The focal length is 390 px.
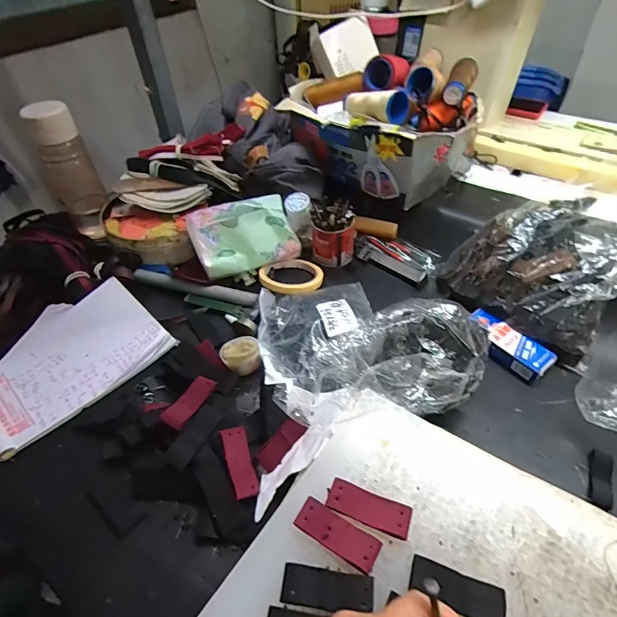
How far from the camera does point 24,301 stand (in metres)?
0.56

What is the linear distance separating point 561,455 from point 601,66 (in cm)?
173.9

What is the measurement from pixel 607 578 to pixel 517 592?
2.73 inches

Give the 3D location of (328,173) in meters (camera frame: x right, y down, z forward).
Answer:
(0.032, -0.213, 0.620)

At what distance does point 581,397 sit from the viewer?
16.39 inches

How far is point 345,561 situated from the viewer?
0.30m

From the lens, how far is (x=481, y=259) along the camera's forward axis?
51.6 cm

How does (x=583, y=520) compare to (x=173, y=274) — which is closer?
(x=583, y=520)

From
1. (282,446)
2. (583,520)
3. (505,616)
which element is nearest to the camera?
(505,616)

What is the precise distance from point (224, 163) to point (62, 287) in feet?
1.04

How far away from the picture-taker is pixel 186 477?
38.0cm

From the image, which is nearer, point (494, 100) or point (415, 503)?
point (415, 503)

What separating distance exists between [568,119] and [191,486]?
0.94 metres

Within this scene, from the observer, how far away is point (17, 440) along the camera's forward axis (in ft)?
1.38

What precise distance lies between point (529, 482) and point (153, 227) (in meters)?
0.61

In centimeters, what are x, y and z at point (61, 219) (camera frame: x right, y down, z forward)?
(-45.0, -16.3, 71.5)

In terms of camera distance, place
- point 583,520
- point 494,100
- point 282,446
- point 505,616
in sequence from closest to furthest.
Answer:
point 505,616 < point 583,520 < point 282,446 < point 494,100

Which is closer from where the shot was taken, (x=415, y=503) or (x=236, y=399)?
(x=415, y=503)

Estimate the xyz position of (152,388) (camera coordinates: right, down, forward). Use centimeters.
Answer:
(-18.2, 9.3, 45.8)

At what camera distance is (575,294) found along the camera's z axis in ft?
1.49

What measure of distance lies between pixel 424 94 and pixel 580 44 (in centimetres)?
152.1

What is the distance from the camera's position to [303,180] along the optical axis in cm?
60.9

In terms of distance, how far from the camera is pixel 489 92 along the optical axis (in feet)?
2.24
